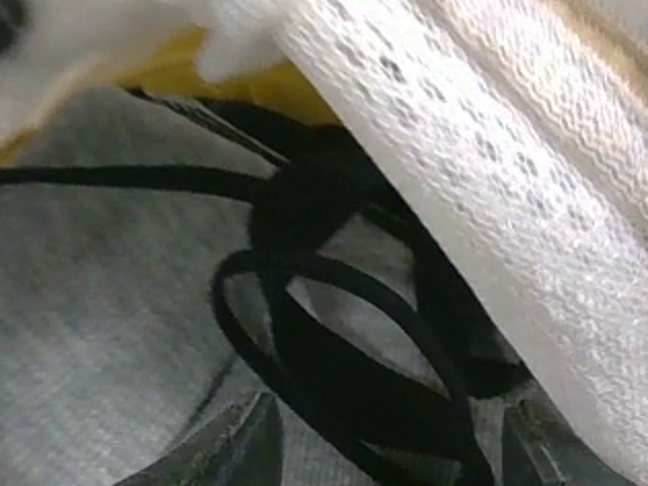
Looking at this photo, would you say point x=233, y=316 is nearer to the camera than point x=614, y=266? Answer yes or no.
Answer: No
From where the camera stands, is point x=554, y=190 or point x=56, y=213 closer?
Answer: Point x=554, y=190
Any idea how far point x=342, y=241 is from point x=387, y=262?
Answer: 10 millimetres
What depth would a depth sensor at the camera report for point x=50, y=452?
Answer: 176 millimetres
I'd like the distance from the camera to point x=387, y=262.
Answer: 179 millimetres
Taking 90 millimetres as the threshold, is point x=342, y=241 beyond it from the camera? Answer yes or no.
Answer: Yes
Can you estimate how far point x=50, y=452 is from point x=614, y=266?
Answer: 120 millimetres
